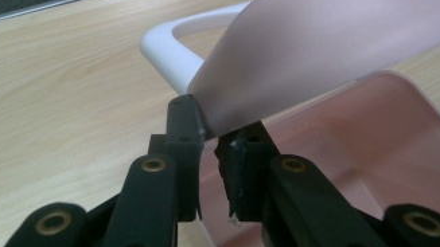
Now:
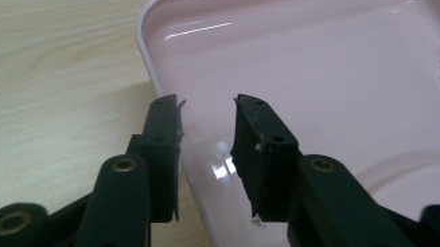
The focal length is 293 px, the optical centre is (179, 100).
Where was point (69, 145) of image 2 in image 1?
[89, 124]
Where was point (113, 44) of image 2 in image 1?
[111, 60]
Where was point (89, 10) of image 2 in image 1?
[93, 41]
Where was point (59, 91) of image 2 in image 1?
[80, 93]
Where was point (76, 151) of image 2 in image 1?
[94, 127]
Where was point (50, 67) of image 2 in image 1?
[73, 79]
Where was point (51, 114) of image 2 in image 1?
[76, 107]
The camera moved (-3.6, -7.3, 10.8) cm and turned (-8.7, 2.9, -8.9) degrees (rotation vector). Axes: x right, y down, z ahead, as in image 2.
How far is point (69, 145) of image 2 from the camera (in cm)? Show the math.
Match in image 1: (89, 124)
Lens distortion: small
Corrected for the turn = (89, 124) rotated by (8.7, -2.9, 8.9) degrees = (73, 64)
Shift in y = 64 - 145 = -81 px
Pixels from centre = 64 - 100 = -36 px
Depth = (focal length * move down - pixels from centre * move ahead) / shift = (293 * (-7.3) - (-36) * 10.8) / (-81) = (-2138.9 - (-388.8)) / (-81) = -1750.1 / (-81) = 21.6 cm
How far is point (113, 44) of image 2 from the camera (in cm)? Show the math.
Match in image 1: (111, 60)
Lens distortion: small
Corrected for the turn = (111, 60) rotated by (8.7, -2.9, 8.9) degrees = (103, 1)
Shift in y = 1 - 44 = -43 px
Pixels from centre = 1 - 100 = -99 px
Depth = (focal length * move down - pixels from centre * move ahead) / shift = (293 * (-7.3) - (-99) * 10.8) / (-43) = (-2138.9 - (-1069.2)) / (-43) = -1069.7 / (-43) = 24.9 cm
